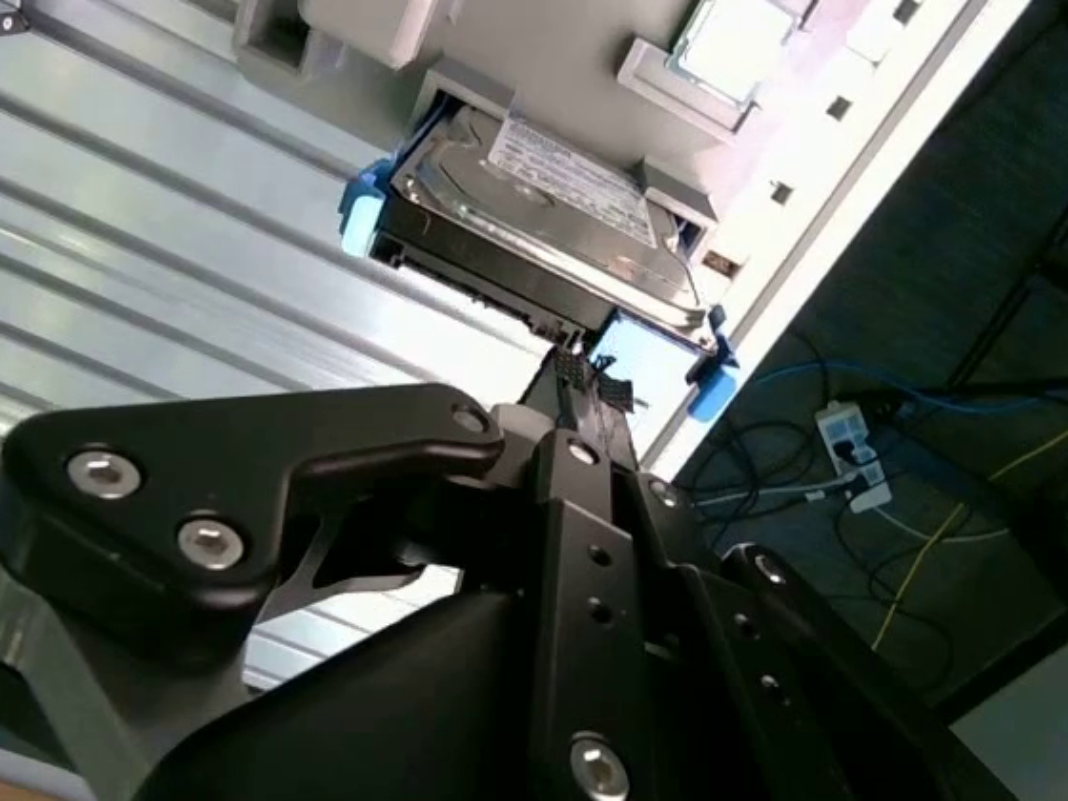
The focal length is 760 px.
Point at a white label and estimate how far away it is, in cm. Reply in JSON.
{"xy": [533, 157], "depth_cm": 26.2}
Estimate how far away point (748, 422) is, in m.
1.324
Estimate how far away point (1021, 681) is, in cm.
155.7
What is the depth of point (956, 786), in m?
0.087
